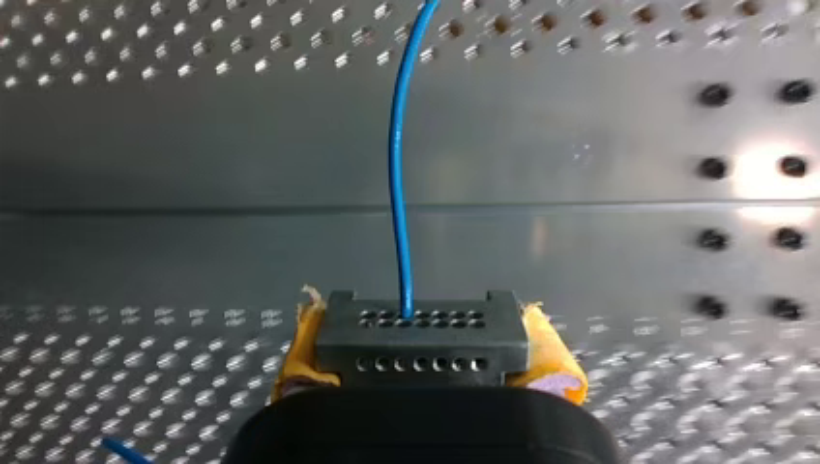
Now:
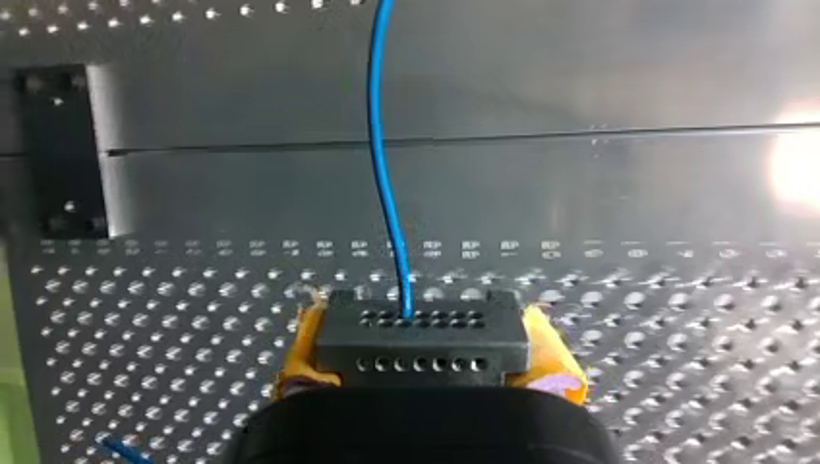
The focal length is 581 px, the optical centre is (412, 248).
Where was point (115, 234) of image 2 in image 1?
out of view
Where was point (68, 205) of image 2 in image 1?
out of view
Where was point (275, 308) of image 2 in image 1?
[84, 376]
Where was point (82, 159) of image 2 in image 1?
out of view
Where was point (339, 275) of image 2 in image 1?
[144, 344]
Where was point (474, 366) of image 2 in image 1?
moved
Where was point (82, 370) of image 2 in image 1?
out of view
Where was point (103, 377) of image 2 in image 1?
out of view
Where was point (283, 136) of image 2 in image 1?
[83, 203]
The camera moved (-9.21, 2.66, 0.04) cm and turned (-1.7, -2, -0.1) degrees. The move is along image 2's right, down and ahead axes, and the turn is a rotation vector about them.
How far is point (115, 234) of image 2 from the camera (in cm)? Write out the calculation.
Match in image 1: out of view, so can't triangulate
Depth ≈ 34.4 cm
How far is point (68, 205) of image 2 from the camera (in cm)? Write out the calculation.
Match in image 1: out of view, so can't triangulate
Depth ≈ 34.4 cm
